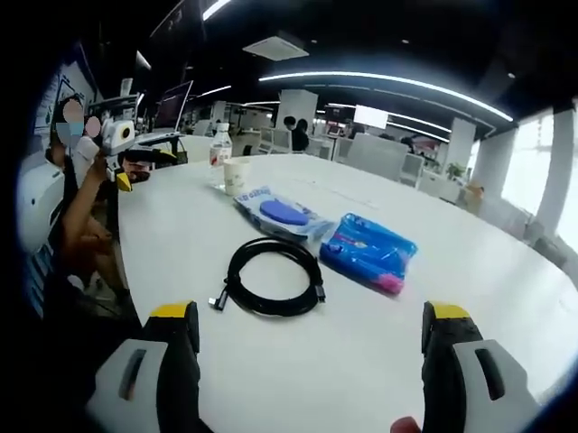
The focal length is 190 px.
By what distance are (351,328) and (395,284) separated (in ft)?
0.28

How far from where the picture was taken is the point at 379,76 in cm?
300.8

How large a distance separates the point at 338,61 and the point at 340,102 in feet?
4.77

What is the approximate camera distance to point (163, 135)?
57.0 centimetres

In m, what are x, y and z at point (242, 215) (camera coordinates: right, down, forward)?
(-0.129, -0.010, 0.371)

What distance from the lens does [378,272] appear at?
23.8 cm

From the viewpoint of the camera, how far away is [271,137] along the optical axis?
326.8cm

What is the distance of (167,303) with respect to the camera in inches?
6.27

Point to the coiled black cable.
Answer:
(271, 278)

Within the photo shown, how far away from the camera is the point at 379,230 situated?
0.913 feet

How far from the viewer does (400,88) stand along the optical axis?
11.556 ft

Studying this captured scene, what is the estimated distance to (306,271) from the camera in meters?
0.26

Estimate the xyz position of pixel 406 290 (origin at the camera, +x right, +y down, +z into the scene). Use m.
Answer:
(0.149, 0.104, 0.244)

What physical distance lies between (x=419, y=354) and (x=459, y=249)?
0.37 m

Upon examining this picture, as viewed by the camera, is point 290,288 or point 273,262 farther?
point 273,262

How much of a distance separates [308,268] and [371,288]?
0.09 metres

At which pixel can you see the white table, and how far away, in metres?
(378,361), 0.144 metres

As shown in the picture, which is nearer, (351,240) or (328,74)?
(351,240)

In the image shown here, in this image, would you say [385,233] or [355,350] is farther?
[385,233]
